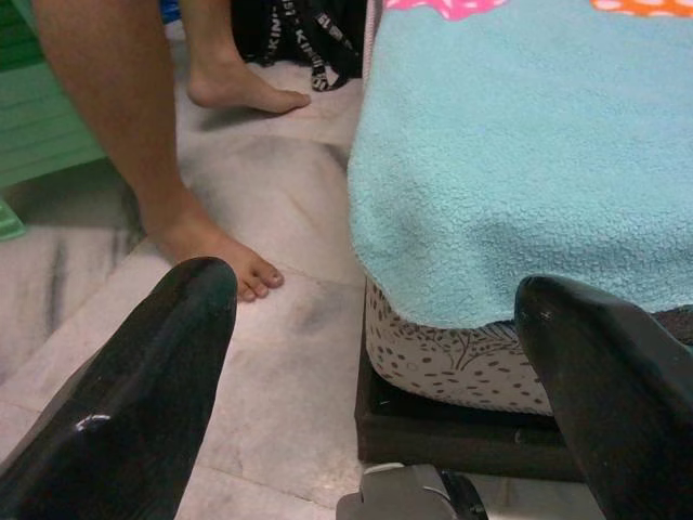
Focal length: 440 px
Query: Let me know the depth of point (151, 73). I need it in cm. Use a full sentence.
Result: Relative to the camera, point (151, 73) sits at a depth of 50.8 cm.
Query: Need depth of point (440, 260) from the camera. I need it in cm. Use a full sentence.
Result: Point (440, 260) is at a depth of 20.2 cm.
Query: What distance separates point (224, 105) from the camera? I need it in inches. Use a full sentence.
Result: In camera coordinates, point (224, 105) has a depth of 34.4 in.
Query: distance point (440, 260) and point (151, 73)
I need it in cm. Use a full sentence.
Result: Going straight from point (440, 260) to point (151, 73) covers 46.4 cm.
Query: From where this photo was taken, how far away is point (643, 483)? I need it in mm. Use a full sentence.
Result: Point (643, 483) is at a depth of 62 mm.
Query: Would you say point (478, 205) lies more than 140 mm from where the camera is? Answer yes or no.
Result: yes
